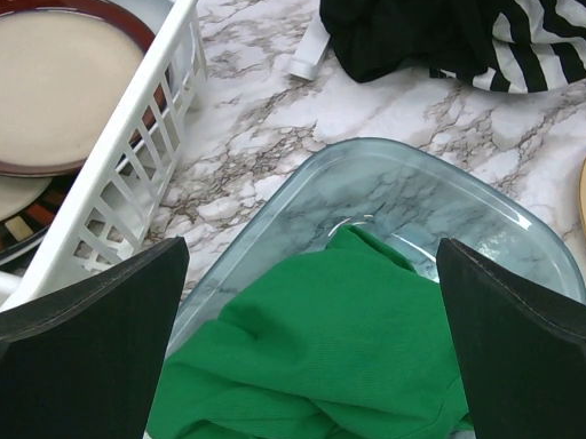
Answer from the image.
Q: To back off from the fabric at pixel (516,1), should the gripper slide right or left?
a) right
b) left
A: b
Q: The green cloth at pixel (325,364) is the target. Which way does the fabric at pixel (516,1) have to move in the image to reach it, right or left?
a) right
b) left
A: b
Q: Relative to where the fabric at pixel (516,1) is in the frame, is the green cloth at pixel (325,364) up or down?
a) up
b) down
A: b
